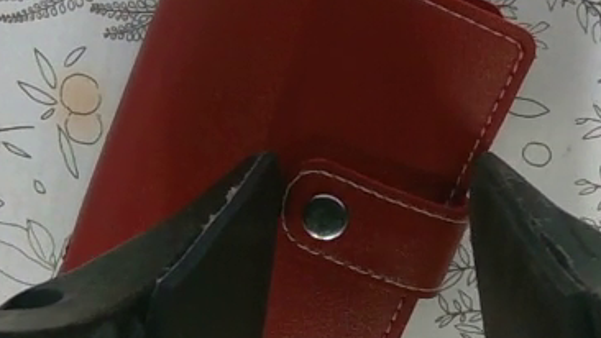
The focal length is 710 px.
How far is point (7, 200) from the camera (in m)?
0.177
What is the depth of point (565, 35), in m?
0.158
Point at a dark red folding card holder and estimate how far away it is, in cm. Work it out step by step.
Location: (327, 61)
Opposite edges: (118, 113), (454, 249)
Span in pixels = √((454 - 118)² + (249 - 113)²) = 362 px
Real span ≈ 7.7 cm
Distance = focal length · real span / span in pixels = 710 · 7.7 / 362 = 15.1 cm
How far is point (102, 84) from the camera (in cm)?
17.2
